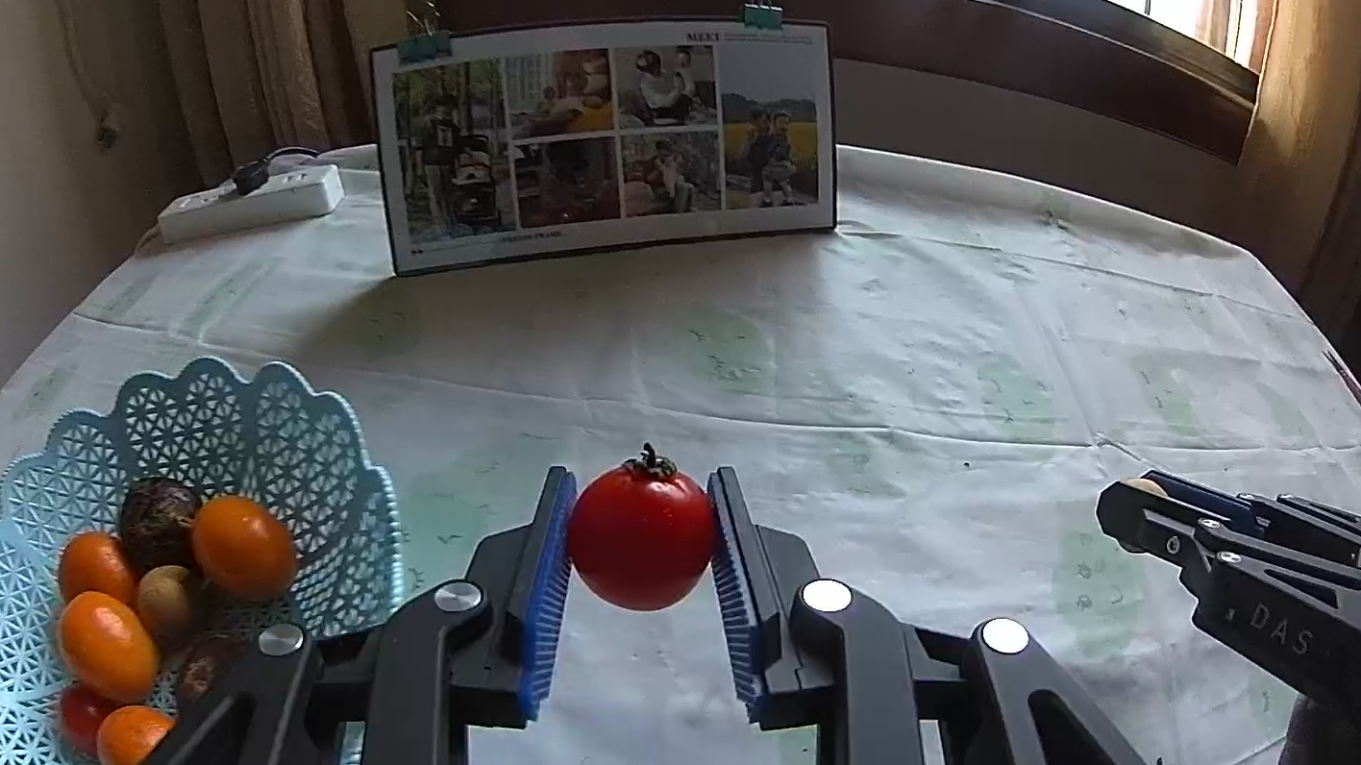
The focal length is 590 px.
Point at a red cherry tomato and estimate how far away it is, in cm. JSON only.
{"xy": [640, 526], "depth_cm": 9.9}
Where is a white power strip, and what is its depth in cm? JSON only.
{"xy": [304, 192], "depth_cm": 42.1}
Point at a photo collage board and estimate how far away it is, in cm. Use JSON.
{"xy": [651, 132], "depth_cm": 34.9}
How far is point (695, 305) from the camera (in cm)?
32.1
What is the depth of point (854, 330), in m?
0.301
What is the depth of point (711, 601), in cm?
18.4
